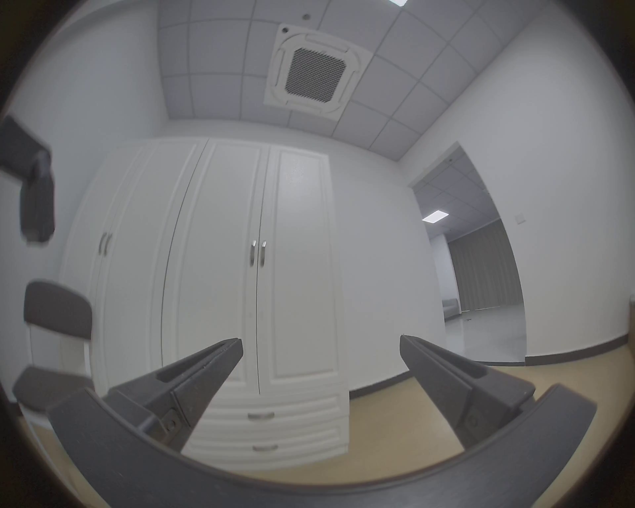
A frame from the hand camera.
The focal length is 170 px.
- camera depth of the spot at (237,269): 0.677 m
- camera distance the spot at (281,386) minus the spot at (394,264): -1.069 m
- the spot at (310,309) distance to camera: 0.730 m
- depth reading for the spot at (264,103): 1.472 m
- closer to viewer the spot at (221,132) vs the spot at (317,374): the spot at (317,374)
